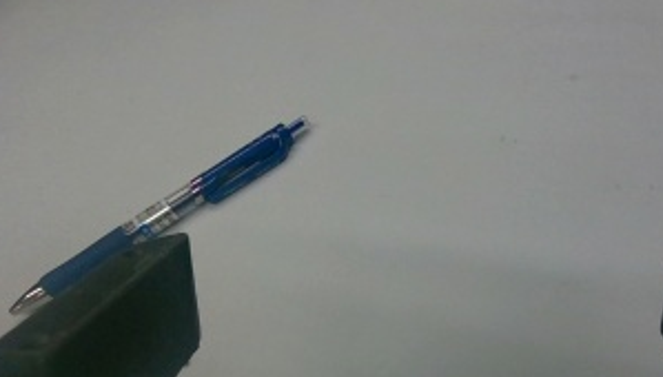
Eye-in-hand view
What's the camera's distance to the pen at (191, 191)?
(A) 14.1 cm (B) 22.3 cm
=> B
Estimate the distance between the camera and the surface at (644, 36).
(A) 22.7 cm (B) 12.9 cm
=> A
Estimate how far from the lens the surface at (289, 165) is.
(A) 10.8 cm (B) 49.5 cm (C) 5.1 cm (D) 23.1 cm
=> D
What's the distance from my viewpoint to the surface at (395, 169)?
(A) 21.2 cm (B) 13.9 cm
=> A
Work out how far the surface at (548, 280) is from the camera's viewpoint.
(A) 16.2 cm (B) 7.7 cm
=> A
Tell me if the surface at (256, 131) is farther away than the surface at (67, 36).
(A) No (B) Yes
=> A
Where along the depth axis is the surface at (92, 171), counting from the camera?
(A) 61.1 cm (B) 40.3 cm (C) 26.5 cm
=> C
What's the straight distance from the pen at (191, 191) over to the surface at (67, 36)?
(A) 22.6 cm (B) 8.3 cm (C) 37.4 cm (D) 13.7 cm
=> A
